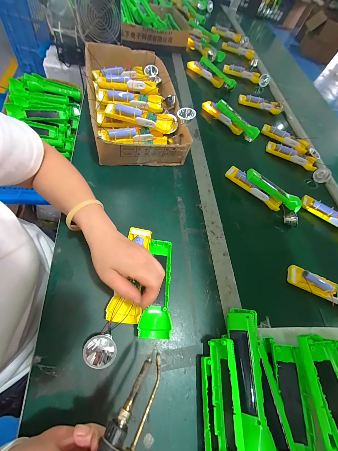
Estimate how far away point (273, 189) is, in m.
0.47
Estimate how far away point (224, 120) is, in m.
0.60
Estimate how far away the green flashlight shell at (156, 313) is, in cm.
33.6
